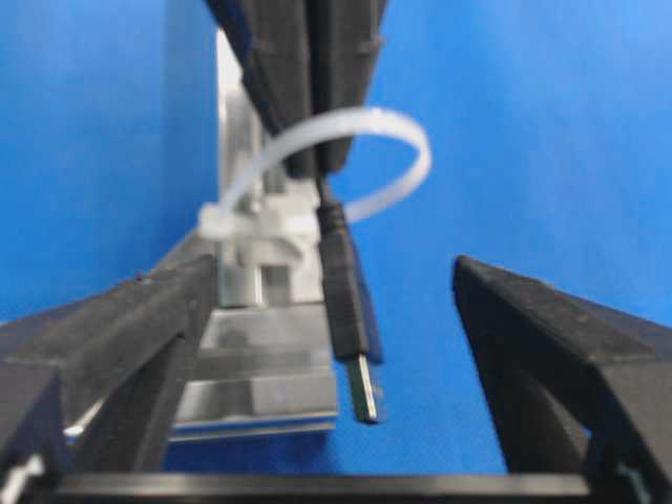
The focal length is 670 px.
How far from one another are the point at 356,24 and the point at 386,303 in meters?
0.091

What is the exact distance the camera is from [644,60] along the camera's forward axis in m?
0.251

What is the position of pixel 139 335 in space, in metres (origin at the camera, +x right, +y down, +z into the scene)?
(-0.029, 0.014, 0.106)

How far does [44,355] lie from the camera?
3.31 inches

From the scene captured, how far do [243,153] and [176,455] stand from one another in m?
0.084

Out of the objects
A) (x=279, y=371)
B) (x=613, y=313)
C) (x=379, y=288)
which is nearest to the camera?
(x=613, y=313)

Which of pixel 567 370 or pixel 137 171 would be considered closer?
pixel 567 370

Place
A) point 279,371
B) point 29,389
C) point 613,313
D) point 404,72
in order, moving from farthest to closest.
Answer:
point 404,72 → point 279,371 → point 613,313 → point 29,389

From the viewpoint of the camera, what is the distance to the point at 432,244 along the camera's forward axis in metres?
0.212

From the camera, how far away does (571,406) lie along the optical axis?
0.093 meters

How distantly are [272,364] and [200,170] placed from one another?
2.96 inches

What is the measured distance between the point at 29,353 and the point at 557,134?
7.80 inches

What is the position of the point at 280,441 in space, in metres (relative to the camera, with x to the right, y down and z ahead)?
(-0.012, 0.053, 0.183)

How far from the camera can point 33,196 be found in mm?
205

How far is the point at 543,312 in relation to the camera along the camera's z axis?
10.8 centimetres

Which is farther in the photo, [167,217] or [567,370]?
[167,217]

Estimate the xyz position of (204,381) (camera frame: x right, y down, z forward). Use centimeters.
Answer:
(-2.9, 3.3, 16.4)

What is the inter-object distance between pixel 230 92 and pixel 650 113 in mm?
153

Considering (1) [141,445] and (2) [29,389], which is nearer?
(2) [29,389]

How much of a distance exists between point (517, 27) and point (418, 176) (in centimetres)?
12.4

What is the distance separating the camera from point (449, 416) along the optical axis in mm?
190

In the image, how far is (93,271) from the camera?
0.196 meters

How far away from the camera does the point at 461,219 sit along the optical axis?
0.217 meters
